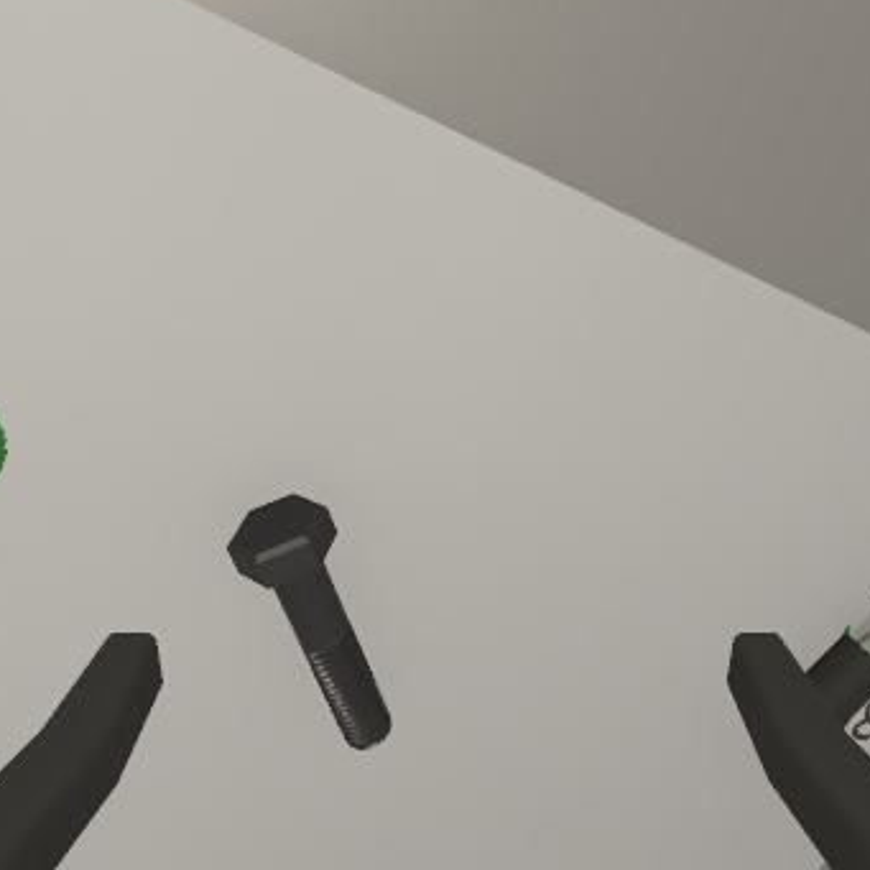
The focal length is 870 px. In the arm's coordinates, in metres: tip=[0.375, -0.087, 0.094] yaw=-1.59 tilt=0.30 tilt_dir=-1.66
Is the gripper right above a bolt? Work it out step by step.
Bolt: pixel (312, 605)
Going straight down, the gripper lands at: (376, 497)
Error right in the picture ≈ -0.015 m
Error up in the picture ≈ -0.011 m
Picture right, in the arm's axes = (cos(yaw), sin(yaw)) = (cos(-1.59), sin(-1.59)) = (-0.019, -1.000)
Picture up, in the arm's axes = (-sin(yaw), cos(yaw)) = (1.000, -0.019)
Move = error right × picture right + error up × picture up = -0.015 × (-0.019, -1.000) + (-0.011) × (1.000, -0.019) = (-0.011, 0.015) m
New position = tip + move = (0.375, -0.087) + (-0.011, 0.015) = (0.364, -0.072) m
Length of the move = √((-0.011)² + 0.015²) = 0.019 m
Lined up (within 0.02 m)? 0.019 < 0.02, so yes
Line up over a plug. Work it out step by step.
Plug: pixel (866, 659)
Going straight down, the gripper lands at: (376, 497)
Error right in the picture ≈ 0.118 m
Error up in the picture ≈ -0.060 m
Picture right, in the arm's axes = (cos(yaw), sin(yaw)) = (cos(-1.59), sin(-1.59)) = (-0.019, -1.000)
Picture up, in the arm's axes = (-sin(yaw), cos(yaw)) = (1.000, -0.019)
Move = error right × picture right + error up × picture up = 0.118 × (-0.019, -1.000) + (-0.060) × (1.000, -0.019) = (-0.062, -0.117) m
New position = tip + move = (0.375, -0.087) + (-0.062, -0.117) = (0.313, -0.204) m
Length of the move = √((-0.062)² + (-0.117)²) = 0.132 m
Lined up before the move (within 0.02 m)? 0.132 ≥ 0.02, so no
